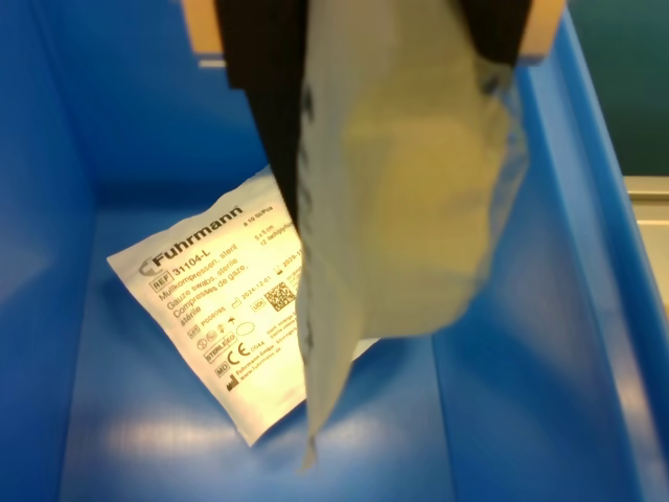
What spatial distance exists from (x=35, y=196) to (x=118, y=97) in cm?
4.9

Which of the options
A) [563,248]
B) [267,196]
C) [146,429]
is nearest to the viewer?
[563,248]

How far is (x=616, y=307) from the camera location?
0.435 ft

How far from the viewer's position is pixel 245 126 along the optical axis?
0.245 m

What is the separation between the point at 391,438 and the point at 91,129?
15.6cm

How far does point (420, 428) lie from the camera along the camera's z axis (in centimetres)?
22.7

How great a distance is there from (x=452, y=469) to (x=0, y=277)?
0.499 feet

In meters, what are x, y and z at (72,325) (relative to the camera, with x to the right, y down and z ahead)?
(-0.093, 0.027, 0.228)

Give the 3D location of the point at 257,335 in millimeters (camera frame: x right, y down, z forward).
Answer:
(-27, 29, 220)

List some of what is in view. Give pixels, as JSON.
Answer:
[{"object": "cotton packet", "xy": [397, 209]}]

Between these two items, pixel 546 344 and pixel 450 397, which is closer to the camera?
pixel 546 344

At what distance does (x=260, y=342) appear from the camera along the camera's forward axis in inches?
8.63

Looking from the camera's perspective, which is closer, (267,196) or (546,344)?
(546,344)

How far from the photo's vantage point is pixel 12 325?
183mm

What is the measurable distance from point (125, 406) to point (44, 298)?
0.151 feet

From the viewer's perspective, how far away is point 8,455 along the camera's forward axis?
0.176 metres

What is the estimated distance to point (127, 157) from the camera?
253 mm

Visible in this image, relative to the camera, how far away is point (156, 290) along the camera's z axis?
0.223m
